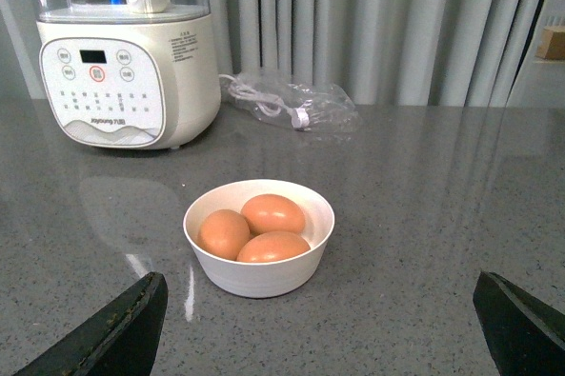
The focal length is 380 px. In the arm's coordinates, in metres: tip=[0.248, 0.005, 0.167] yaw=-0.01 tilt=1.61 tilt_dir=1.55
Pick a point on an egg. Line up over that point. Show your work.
Egg: at (272, 246)
Spot straight below the gripper: below the image
Error right in the image ≈ -0.016 m
Error up in the image ≈ 0.148 m
Image right, in the arm's axes = (cos(yaw), sin(yaw)) = (cos(-0.01), sin(-0.01)) = (1.000, -0.010)
Image up, in the arm's axes = (-sin(yaw), cos(yaw)) = (0.010, 1.000)
Move = error right × image right + error up × image up = -0.016 × (1.000, -0.010) + 0.148 × (0.010, 1.000) = (-0.015, 0.148) m
New position = tip + move = (0.248, 0.005) + (-0.015, 0.148) = (0.233, 0.153) m
Distance to move = √((-0.015)² + 0.148²) = 0.149 m
Already lined up (within 0.02 m)? 0.149 ≥ 0.02, so no
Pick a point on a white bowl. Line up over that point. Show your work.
White bowl: at (276, 278)
Spot straight below the gripper: below the image
Error right in the image ≈ -0.013 m
Error up in the image ≈ 0.133 m
Image right, in the arm's axes = (cos(yaw), sin(yaw)) = (cos(-0.01), sin(-0.01)) = (1.000, -0.010)
Image up, in the arm's axes = (-sin(yaw), cos(yaw)) = (0.010, 1.000)
Move = error right × image right + error up × image up = -0.013 × (1.000, -0.010) + 0.133 × (0.010, 1.000) = (-0.012, 0.133) m
New position = tip + move = (0.248, 0.005) + (-0.012, 0.133) = (0.236, 0.138) m
Distance to move = √((-0.012)² + 0.133²) = 0.134 m
Already lined up (within 0.02 m)? 0.134 ≥ 0.02, so no
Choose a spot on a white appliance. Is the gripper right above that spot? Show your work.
White appliance: at (128, 54)
Spot straight below the gripper: below the image
Error right in the image ≈ -0.180 m
Error up in the image ≈ 0.370 m
Image right, in the arm's axes = (cos(yaw), sin(yaw)) = (cos(-0.01), sin(-0.01)) = (1.000, -0.010)
Image up, in the arm's axes = (-sin(yaw), cos(yaw)) = (0.010, 1.000)
Move = error right × image right + error up × image up = -0.180 × (1.000, -0.010) + 0.370 × (0.010, 1.000) = (-0.176, 0.372) m
New position = tip + move = (0.248, 0.005) + (-0.176, 0.372) = (0.072, 0.377) m
Distance to move = √((-0.176)² + 0.372²) = 0.412 m
Lined up (within 0.02 m)? 0.412 ≥ 0.02, so no
